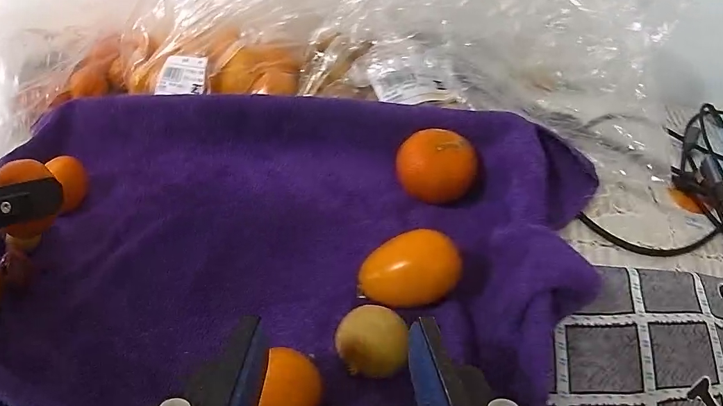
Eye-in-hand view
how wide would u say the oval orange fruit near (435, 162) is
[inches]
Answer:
1.6
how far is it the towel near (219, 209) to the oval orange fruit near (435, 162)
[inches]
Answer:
4.6
